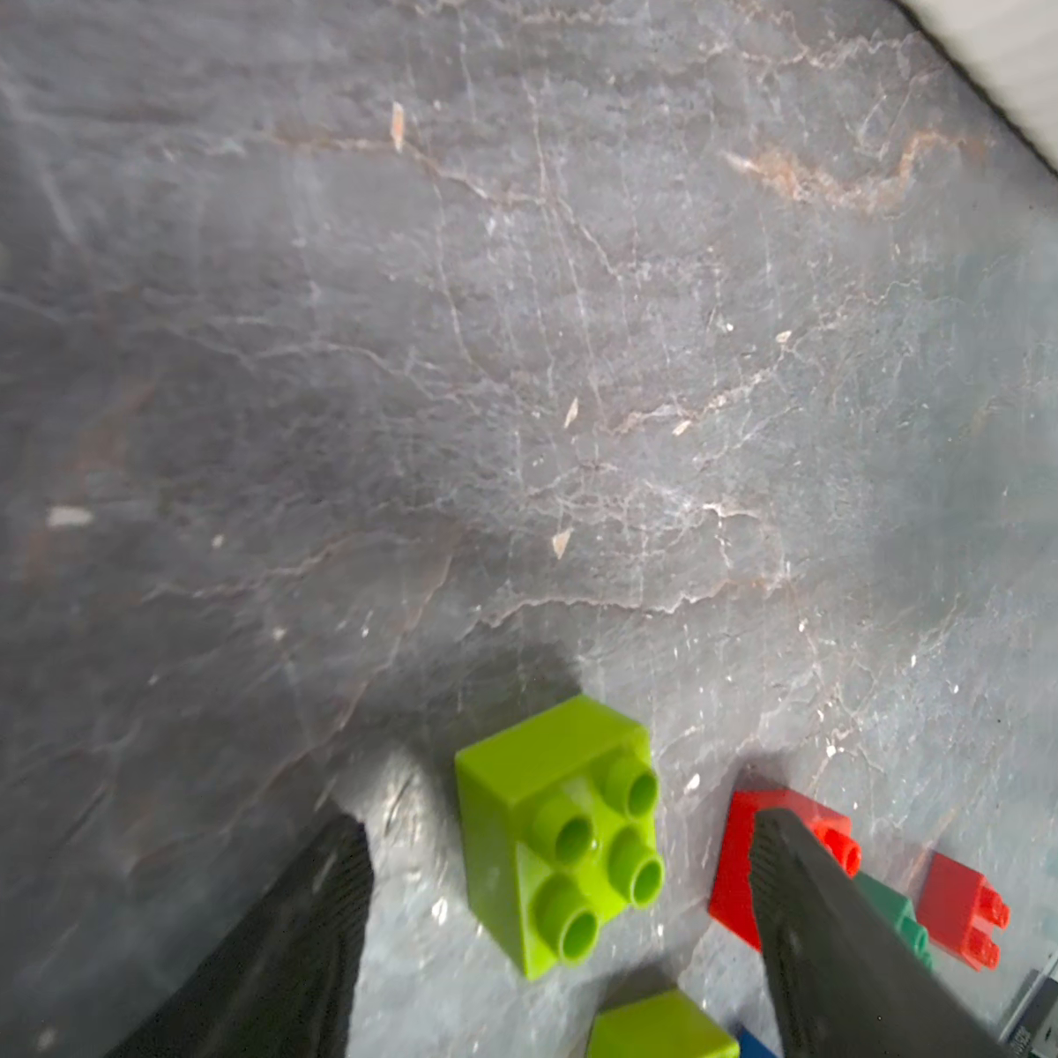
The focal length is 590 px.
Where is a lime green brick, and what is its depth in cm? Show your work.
Position in the image: (558, 787)
Edges: (464, 846), (654, 827)
Apparent span = √((654 − 464)² + (846 − 827)²) = 191 px
True span ≈ 3.5 cm
Distance = focal length × true span ÷ apparent span = 590 × 3.5 ÷ 191 = 10.8 cm
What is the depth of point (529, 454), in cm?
11.3
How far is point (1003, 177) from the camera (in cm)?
25.2
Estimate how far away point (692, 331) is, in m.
0.139
